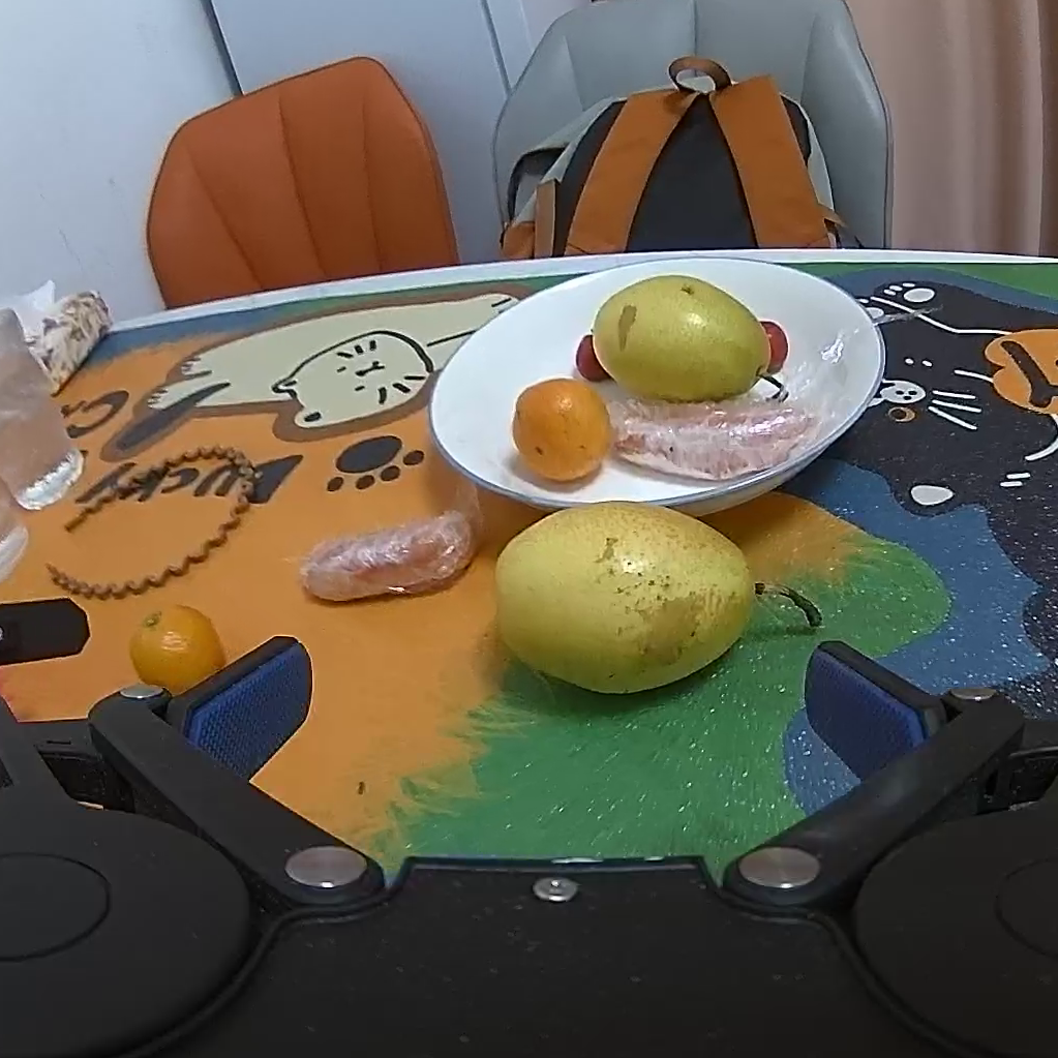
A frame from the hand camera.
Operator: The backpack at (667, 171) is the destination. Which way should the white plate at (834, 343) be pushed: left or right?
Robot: left
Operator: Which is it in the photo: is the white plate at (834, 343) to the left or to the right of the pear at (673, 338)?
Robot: right
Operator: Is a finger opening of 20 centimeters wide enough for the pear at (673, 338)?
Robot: yep
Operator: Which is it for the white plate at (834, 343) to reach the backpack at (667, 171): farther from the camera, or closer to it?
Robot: farther
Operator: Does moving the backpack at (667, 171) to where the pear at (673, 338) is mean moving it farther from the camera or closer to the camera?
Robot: closer
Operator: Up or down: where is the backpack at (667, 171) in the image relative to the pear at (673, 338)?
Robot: up
